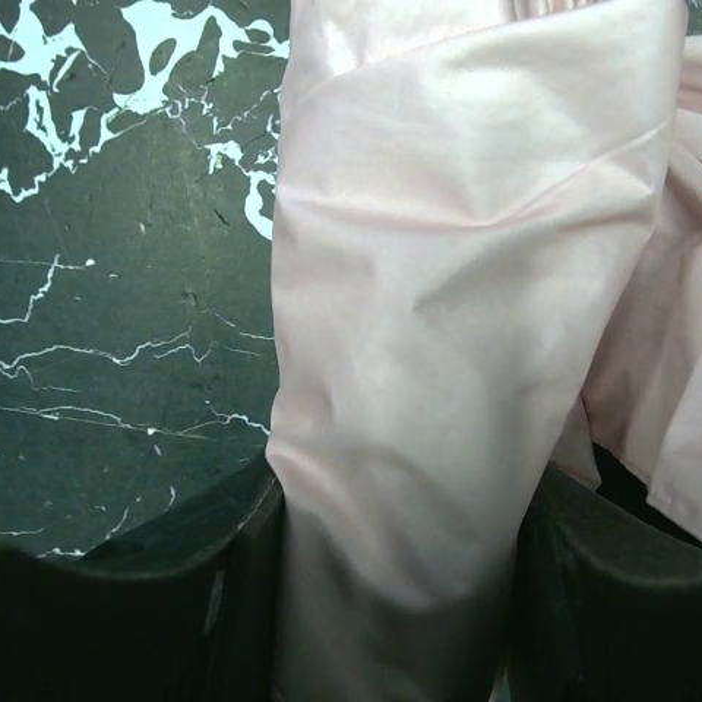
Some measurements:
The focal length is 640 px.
> In which lateral direction, left or right, does the pink fabric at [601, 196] sit relative to the gripper?
Right
